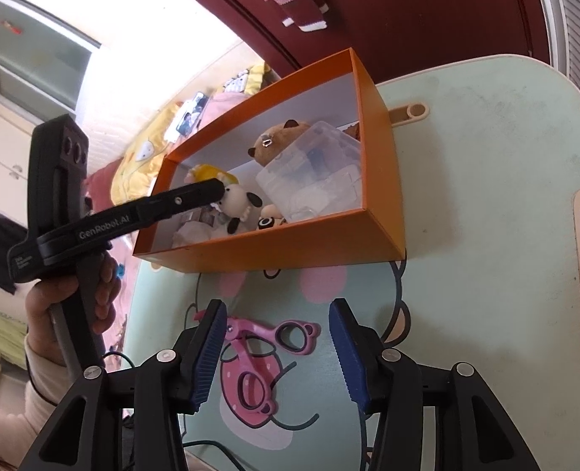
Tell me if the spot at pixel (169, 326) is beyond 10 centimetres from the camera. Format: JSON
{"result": true}

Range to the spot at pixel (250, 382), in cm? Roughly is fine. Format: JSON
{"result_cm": 17}

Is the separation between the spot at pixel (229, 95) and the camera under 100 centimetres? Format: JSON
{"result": true}

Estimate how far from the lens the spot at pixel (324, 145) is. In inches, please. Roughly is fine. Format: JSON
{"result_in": 7}

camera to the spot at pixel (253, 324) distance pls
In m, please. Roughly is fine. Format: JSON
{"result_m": 0.19}

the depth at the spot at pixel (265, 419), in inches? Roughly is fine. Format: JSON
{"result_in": 6}

